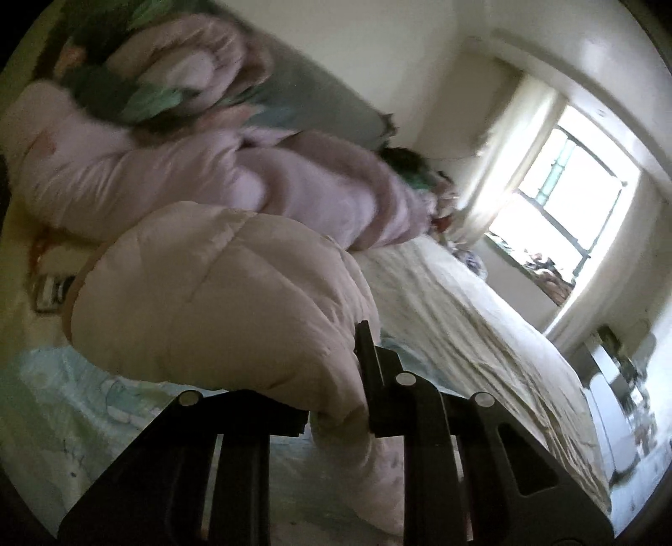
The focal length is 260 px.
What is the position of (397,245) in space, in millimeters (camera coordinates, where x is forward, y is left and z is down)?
(1109, -268, -102)

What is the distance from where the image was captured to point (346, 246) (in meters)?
0.685

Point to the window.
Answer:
[567,185]

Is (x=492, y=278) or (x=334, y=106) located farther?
(x=492, y=278)

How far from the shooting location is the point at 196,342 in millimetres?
67

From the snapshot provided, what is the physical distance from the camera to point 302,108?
104.0 centimetres

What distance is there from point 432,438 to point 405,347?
50.4cm

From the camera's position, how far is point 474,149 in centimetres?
218.9

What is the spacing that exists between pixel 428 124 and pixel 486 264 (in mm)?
1649

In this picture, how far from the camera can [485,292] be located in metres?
1.269

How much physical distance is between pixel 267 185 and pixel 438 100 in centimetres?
284.4

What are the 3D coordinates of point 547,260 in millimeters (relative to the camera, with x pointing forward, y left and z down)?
(2133, -2297, -89)

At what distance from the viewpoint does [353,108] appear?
1.362 metres

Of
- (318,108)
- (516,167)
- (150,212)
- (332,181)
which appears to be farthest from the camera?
(516,167)

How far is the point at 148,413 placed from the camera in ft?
0.622

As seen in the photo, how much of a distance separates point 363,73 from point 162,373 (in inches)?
78.43

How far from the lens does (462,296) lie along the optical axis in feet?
3.288

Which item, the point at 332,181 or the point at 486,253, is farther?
the point at 486,253
